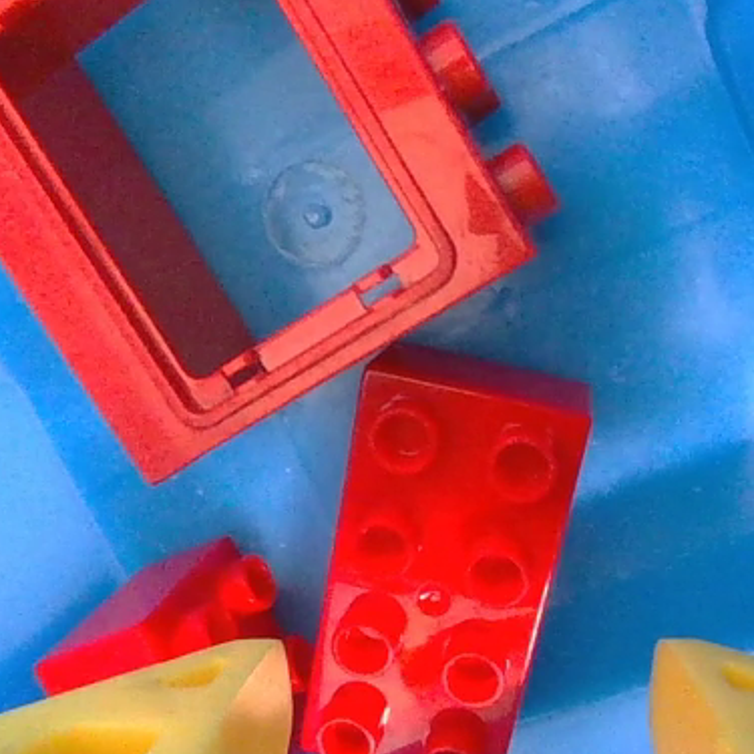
closest to fingertips between the red two-by-four studded brick at pixel <445, 568> and the small red brick at pixel <175, 612> - the red two-by-four studded brick
the red square frame brick at pixel <218, 163> approach-axis distance ahead of gripper - 2.1 inches
Up/down to aim the fingers at the red square frame brick at pixel <218, 163> (camera frame) - up
